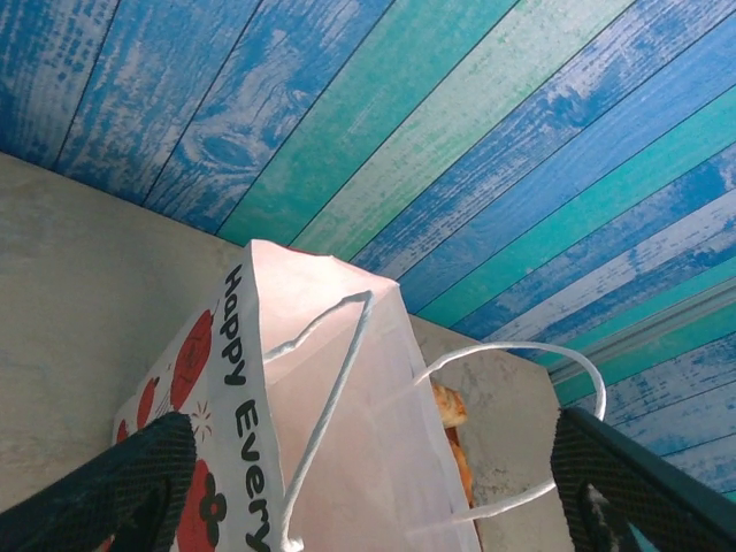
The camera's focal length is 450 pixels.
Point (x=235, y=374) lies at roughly 214 mm from the camera.
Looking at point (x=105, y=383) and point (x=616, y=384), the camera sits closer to point (x=105, y=383).
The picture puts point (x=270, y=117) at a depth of 484 mm.
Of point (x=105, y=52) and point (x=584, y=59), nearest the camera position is point (x=105, y=52).
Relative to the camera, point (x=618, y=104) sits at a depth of 526 mm.
